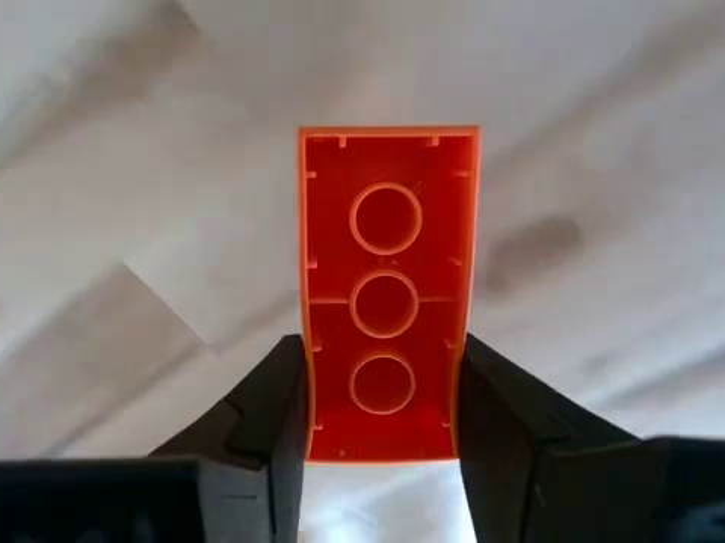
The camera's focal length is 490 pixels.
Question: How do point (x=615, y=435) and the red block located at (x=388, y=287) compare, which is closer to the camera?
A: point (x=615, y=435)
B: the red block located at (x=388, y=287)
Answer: A

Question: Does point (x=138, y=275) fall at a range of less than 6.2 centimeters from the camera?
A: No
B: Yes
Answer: A

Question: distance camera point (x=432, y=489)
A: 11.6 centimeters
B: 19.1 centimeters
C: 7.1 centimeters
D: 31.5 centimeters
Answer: B

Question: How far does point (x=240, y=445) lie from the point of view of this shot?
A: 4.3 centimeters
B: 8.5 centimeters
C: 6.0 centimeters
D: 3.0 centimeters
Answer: C

